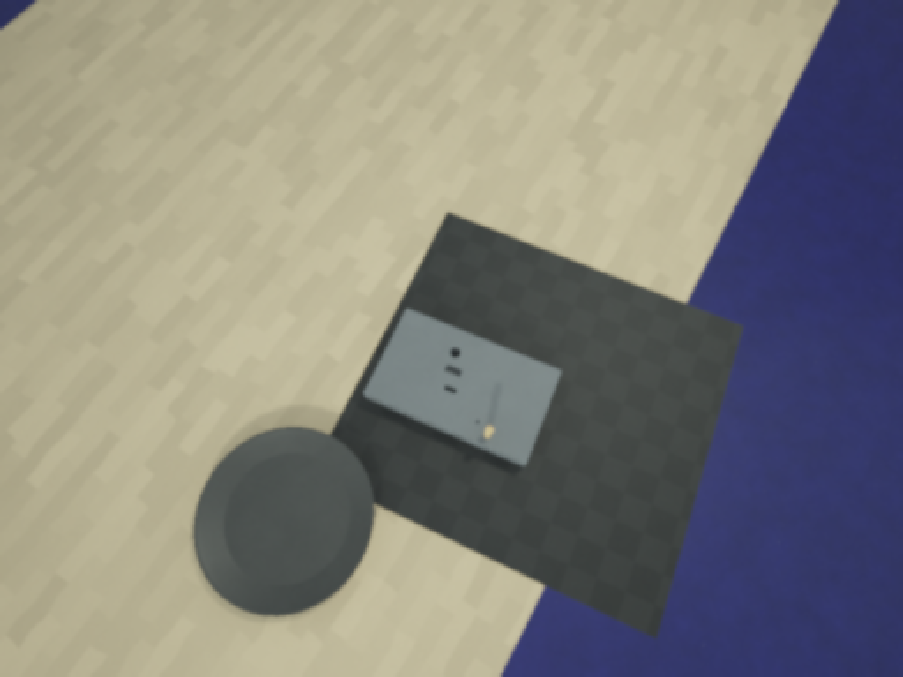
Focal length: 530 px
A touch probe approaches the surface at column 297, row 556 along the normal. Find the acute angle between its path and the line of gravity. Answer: 0 degrees
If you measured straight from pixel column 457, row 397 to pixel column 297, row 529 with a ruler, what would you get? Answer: 21.1 cm
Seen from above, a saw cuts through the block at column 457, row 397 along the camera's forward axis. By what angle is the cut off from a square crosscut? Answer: 23 degrees
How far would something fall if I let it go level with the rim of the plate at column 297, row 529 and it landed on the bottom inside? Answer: 1.0 cm
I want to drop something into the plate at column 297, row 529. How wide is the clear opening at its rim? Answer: 17.8 cm
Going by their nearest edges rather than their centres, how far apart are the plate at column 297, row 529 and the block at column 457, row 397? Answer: 5.4 cm
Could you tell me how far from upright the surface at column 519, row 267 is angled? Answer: 90 degrees
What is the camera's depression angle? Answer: 70 degrees
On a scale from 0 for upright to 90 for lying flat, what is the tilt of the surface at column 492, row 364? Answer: 90 degrees
